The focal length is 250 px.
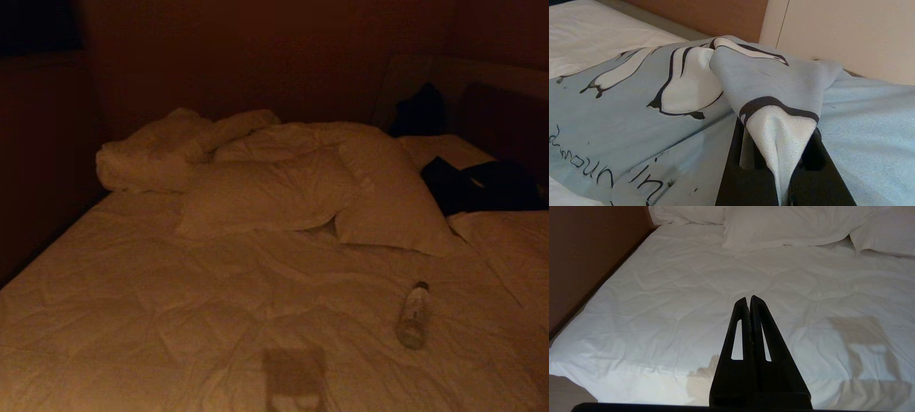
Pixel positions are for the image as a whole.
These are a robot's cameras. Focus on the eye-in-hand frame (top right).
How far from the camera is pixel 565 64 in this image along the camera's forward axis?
2.277ft

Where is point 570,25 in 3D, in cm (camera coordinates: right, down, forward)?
(-49.8, -23.9, 82.5)

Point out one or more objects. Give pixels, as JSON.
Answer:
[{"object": "penguin pillow", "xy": [617, 119]}]

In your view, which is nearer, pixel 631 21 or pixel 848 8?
pixel 848 8

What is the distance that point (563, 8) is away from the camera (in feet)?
2.904

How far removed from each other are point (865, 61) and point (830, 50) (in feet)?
0.348

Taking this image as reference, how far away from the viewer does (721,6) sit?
0.813 metres

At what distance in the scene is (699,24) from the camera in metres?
0.891

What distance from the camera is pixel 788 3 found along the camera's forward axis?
0.724 meters

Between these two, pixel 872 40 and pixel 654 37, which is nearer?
pixel 872 40

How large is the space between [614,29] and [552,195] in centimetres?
53.7

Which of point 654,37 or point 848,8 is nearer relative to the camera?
point 848,8

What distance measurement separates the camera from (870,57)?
0.693 metres

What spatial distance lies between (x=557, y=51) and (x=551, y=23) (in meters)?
0.158

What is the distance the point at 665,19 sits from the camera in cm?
94.7

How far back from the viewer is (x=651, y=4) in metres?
0.941

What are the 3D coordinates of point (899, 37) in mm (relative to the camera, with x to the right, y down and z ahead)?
(440, -174, 631)

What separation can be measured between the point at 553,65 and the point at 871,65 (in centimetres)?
86.3
